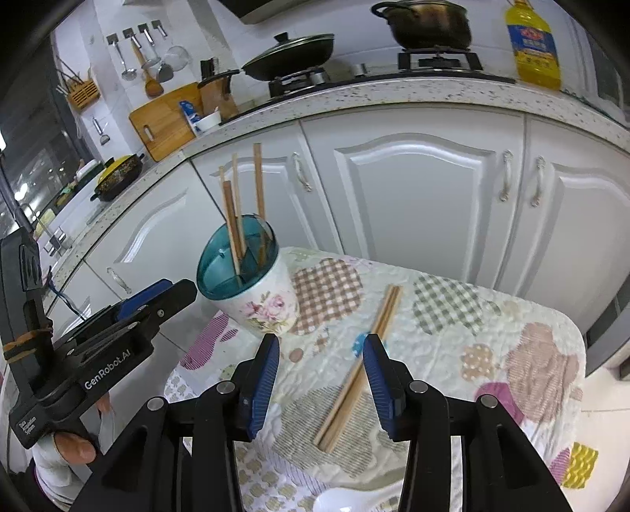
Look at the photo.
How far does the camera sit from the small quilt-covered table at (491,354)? About 0.225 m.
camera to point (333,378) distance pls Roughly 0.276 m from the viewpoint.
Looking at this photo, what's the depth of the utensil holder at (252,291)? About 0.264 m from the camera.
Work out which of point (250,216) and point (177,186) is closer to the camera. Point (250,216) is nearer the lens.
